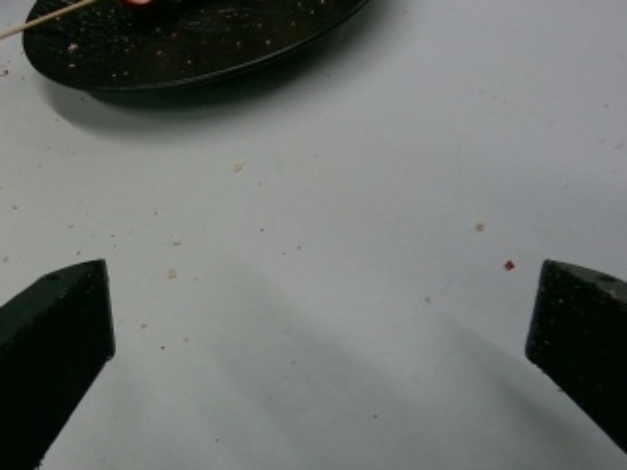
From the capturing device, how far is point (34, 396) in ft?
0.200

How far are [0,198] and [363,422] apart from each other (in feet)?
0.585

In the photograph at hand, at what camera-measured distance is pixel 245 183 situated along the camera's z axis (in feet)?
0.541

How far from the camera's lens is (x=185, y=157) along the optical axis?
0.584ft

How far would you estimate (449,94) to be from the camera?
179 millimetres

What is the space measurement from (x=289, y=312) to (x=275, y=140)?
0.259ft

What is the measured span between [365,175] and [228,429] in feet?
0.319

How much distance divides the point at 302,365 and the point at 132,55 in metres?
0.177

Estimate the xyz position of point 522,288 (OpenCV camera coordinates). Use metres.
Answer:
(0.059, 0.015, 0.127)

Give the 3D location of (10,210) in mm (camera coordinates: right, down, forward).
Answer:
(-131, -11, 173)

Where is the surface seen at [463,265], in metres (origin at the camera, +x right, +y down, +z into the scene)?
(0.045, 0.009, 0.133)

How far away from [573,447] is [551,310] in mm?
42

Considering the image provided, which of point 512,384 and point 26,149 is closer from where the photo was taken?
point 512,384

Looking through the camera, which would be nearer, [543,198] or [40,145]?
[543,198]

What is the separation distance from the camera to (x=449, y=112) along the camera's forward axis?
173 mm

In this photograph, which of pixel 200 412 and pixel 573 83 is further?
pixel 573 83

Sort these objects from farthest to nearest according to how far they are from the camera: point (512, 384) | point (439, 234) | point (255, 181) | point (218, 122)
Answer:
1. point (218, 122)
2. point (255, 181)
3. point (439, 234)
4. point (512, 384)

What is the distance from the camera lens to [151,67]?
0.192 meters

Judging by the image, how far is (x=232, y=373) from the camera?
0.399ft

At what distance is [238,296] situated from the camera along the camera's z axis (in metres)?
0.136

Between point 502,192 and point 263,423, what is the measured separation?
0.106 metres

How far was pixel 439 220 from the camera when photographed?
14.4 cm

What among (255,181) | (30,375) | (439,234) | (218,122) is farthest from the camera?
(218,122)
